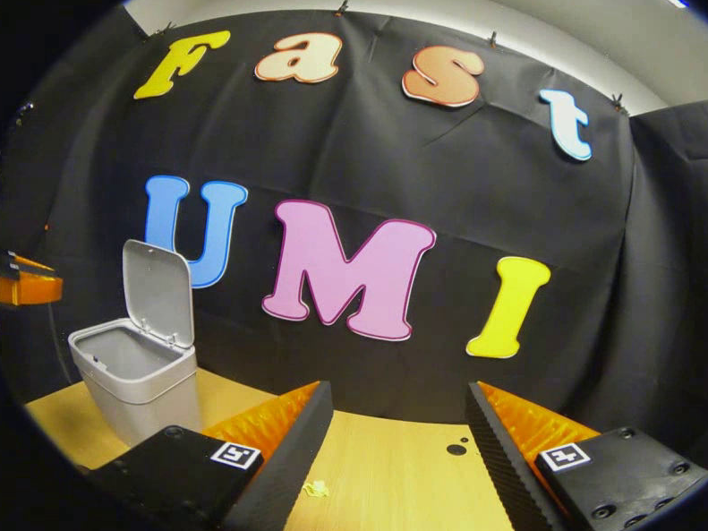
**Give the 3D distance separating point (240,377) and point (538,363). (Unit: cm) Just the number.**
92.2

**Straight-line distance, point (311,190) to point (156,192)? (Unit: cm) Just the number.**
43.0

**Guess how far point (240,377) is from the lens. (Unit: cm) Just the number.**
79.4

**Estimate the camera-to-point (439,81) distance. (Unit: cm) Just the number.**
58.0

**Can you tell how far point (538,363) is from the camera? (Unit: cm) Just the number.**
69.8

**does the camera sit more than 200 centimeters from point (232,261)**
No.

